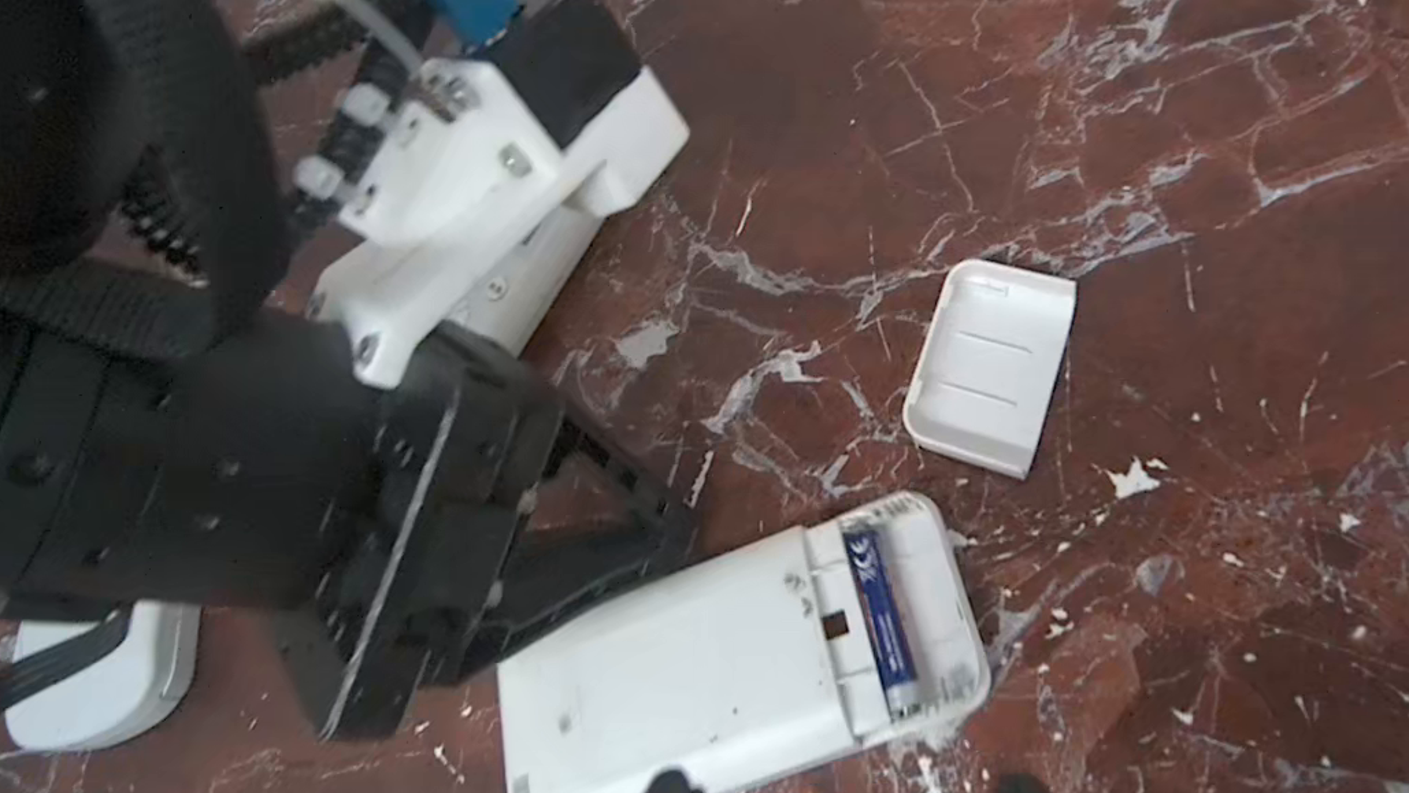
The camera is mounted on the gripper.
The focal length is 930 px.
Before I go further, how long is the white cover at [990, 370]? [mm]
55 millimetres.

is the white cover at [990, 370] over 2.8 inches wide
No.

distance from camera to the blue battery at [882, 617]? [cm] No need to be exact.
24 centimetres.

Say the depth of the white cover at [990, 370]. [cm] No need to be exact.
27 centimetres.

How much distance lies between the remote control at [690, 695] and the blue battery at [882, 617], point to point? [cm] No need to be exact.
5 centimetres.

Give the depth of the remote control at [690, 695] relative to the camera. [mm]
238 millimetres.

